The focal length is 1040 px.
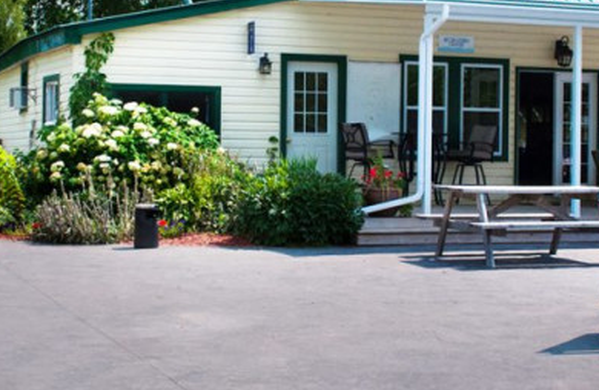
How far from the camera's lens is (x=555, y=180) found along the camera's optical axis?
17135 mm

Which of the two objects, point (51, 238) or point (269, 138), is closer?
point (51, 238)

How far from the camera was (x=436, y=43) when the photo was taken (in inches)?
625

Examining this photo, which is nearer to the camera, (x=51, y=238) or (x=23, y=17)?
(x=51, y=238)

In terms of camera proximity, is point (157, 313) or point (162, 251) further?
point (162, 251)

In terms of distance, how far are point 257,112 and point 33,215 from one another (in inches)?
145

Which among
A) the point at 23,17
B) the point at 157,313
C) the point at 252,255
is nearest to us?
the point at 157,313

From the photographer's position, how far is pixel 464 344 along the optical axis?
672cm

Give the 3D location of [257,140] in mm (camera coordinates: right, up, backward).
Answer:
(-624, 804, -15233)

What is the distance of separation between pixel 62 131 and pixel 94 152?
0.60 metres

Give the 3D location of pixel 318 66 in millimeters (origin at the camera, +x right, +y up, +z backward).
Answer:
(287, 1922, -15450)

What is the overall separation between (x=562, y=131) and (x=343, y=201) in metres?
6.11

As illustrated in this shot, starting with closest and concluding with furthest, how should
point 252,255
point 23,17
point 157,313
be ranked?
point 157,313, point 252,255, point 23,17

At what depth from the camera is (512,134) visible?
1676 cm

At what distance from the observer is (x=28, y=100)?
18067 millimetres

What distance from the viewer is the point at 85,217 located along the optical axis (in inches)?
489

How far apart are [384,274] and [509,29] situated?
302 inches

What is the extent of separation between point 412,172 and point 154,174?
172 inches

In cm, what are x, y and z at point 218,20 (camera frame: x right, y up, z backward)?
(-116, 251, -1477)

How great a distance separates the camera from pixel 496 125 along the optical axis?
16.7m

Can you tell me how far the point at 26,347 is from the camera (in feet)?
21.2

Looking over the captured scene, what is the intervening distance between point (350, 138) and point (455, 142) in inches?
77.4

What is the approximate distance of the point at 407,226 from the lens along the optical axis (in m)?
13.0
